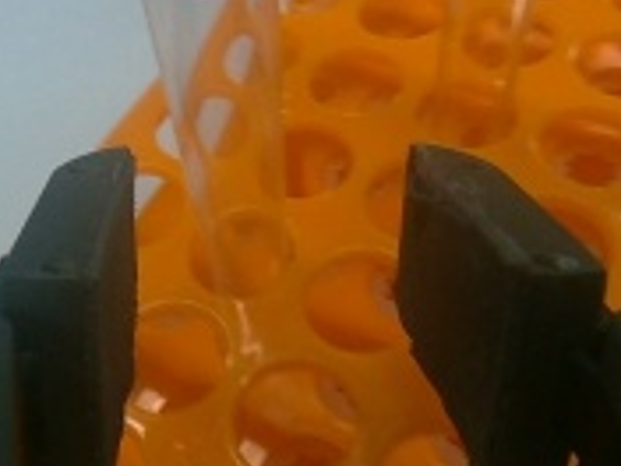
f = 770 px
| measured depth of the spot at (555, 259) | 75 mm |
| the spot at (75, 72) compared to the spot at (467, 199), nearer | The spot at (467, 199) |
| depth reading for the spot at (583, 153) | 143 mm |
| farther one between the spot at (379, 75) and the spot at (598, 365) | The spot at (379, 75) |
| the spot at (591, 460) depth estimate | 76 mm |
